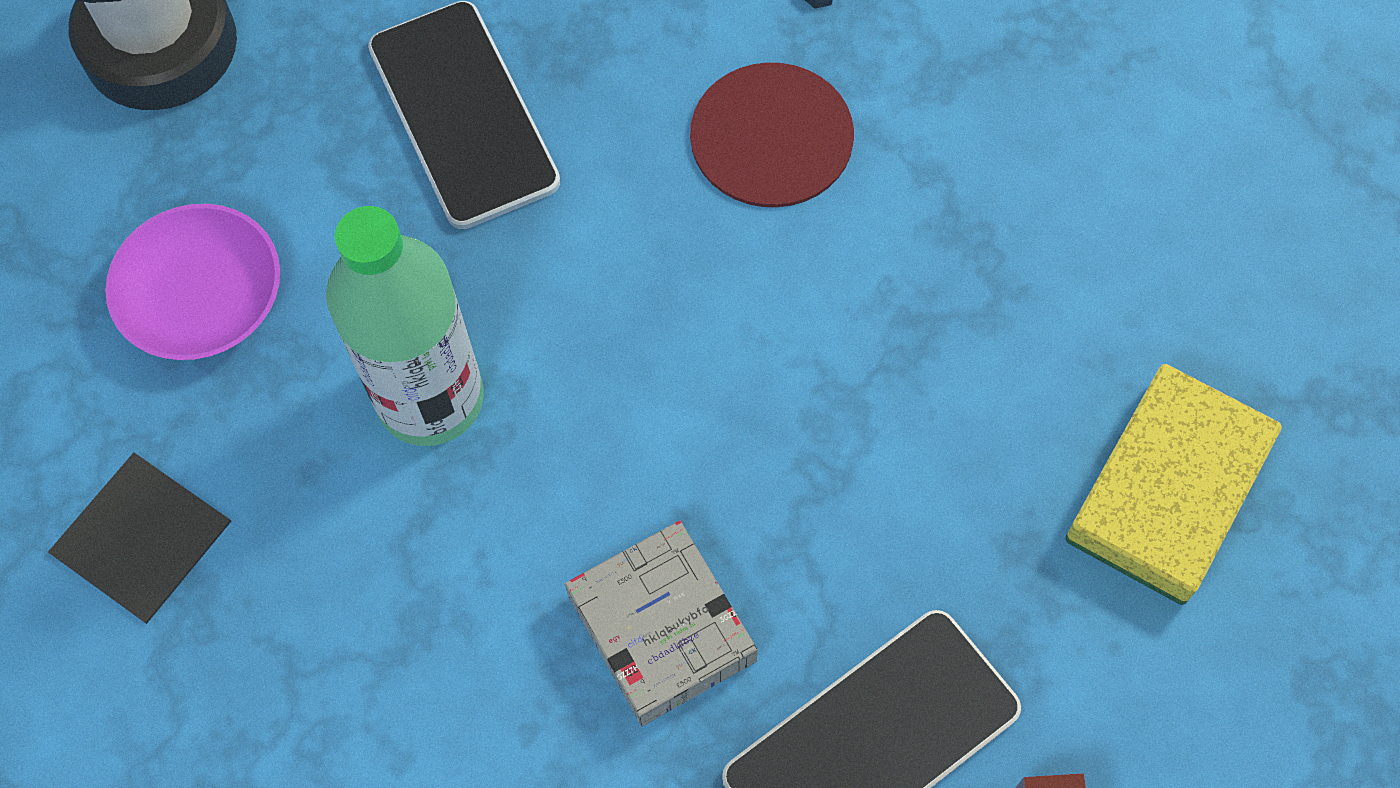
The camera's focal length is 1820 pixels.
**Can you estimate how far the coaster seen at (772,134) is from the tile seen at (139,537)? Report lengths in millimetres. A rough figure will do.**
I'd say 433 millimeters.

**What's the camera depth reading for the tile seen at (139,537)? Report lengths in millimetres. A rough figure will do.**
The camera is 1002 millimeters from the tile seen at (139,537).

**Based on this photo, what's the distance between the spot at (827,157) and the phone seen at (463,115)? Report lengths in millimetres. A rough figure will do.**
I'd say 221 millimeters.

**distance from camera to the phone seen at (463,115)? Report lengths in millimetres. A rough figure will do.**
About 1098 millimeters from the camera.

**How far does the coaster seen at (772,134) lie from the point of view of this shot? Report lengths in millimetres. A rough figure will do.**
Its depth is about 1095 millimeters.

